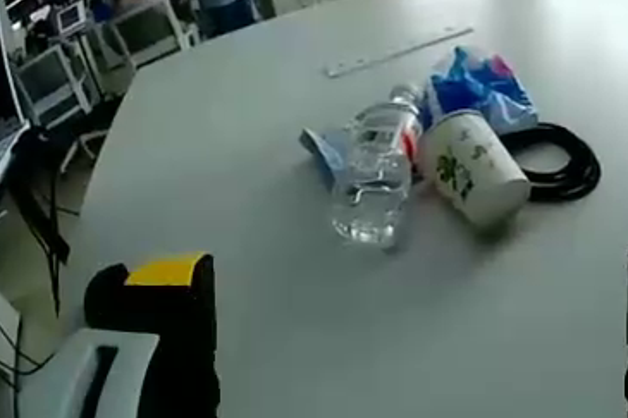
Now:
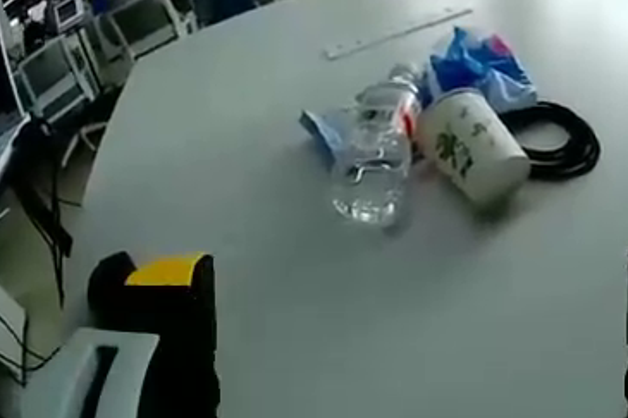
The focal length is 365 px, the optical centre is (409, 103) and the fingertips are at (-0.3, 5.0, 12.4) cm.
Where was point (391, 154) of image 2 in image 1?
[391, 175]
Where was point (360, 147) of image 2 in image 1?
[360, 168]
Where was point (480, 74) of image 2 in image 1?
[481, 96]
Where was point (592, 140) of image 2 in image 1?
[593, 161]
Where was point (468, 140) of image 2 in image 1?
[469, 162]
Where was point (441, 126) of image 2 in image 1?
[441, 148]
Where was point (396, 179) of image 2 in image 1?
[396, 200]
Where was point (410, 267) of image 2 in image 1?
[409, 288]
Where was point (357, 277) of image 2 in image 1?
[355, 298]
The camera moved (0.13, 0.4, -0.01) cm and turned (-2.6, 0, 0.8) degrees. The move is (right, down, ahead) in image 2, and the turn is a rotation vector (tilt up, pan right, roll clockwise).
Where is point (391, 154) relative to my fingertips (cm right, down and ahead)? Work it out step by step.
Match in image 1: (391, 175)
Lens distortion: small
Without the rotation = (391, 175) rotated by (2.6, 0, -0.8) degrees = (392, 158)
Disparity in y = 158 - 154 = 4 px, too small to triangulate
Depth by eye ≈ 29.5 cm
Right of the camera = (x - centre x) · depth / focal length = (391 - 409) · 29.5 / 365 = -1.5 cm
Down from the camera = (y - centre y) · depth / focal length = (154 - 103) · 29.5 / 365 = 4.1 cm
Offset = (right, down, depth) - fingertips = (-1.5, 4.1, 29.5) - (-0.3, 5.0, 12.4) = (-1.2, -0.9, 17.1) cm
Between the fingers? no
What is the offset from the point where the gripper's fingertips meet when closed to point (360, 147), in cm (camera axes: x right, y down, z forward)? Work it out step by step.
Match in image 1: (360, 168)
Lens distortion: small
Without the rotation = (360, 168) rotated by (2.6, 0, -0.8) degrees = (361, 152)
Disparity in y = 152 - 147 = 5 px, too small to triangulate
Depth by eye ≈ 29.8 cm
Right of the camera = (x - centre x) · depth / focal length = (360 - 409) · 29.8 / 365 = -4.0 cm
Down from the camera = (y - centre y) · depth / focal length = (147 - 103) · 29.8 / 365 = 3.6 cm
Offset = (right, down, depth) - fingertips = (-4.0, 3.6, 29.8) - (-0.3, 5.0, 12.4) = (-3.7, -1.4, 17.4) cm
Between the fingers? no
